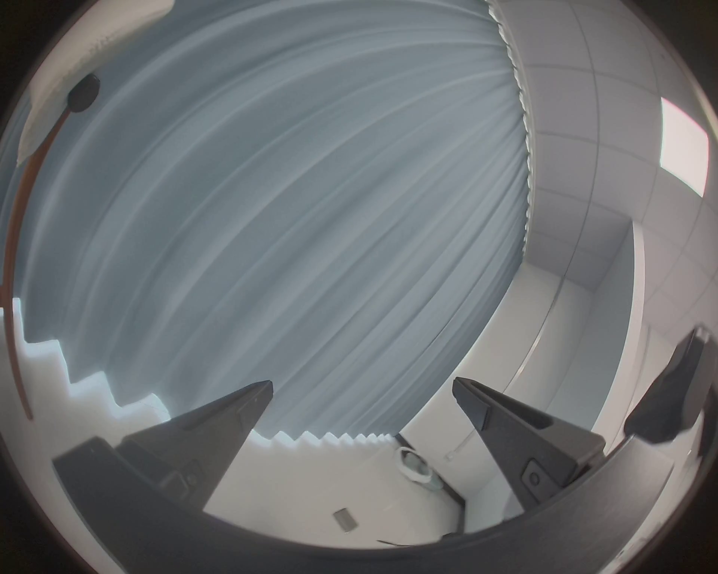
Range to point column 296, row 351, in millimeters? 664 mm
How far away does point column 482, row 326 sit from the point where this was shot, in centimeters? 184.4 cm
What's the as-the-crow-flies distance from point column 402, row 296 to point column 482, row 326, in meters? 1.562 m
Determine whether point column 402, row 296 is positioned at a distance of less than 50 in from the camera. Yep
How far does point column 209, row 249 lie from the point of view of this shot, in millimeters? 373 mm
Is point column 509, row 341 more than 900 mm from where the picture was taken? Yep
